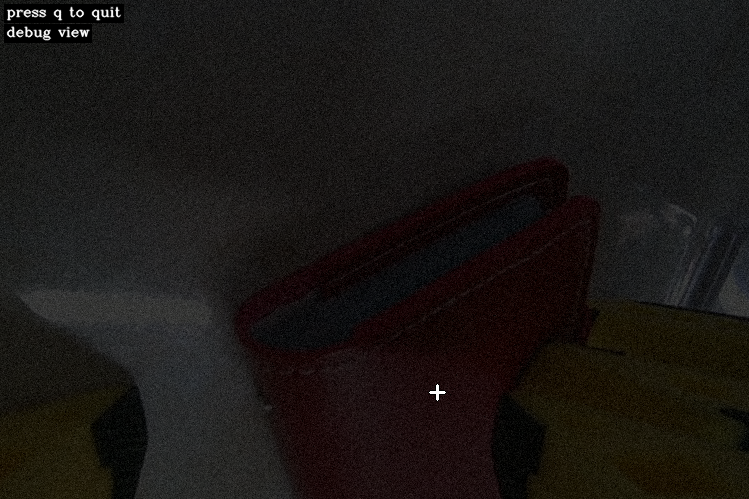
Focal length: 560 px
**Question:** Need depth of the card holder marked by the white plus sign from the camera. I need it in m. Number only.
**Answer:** 0.105

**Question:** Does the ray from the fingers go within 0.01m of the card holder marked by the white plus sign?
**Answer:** No.

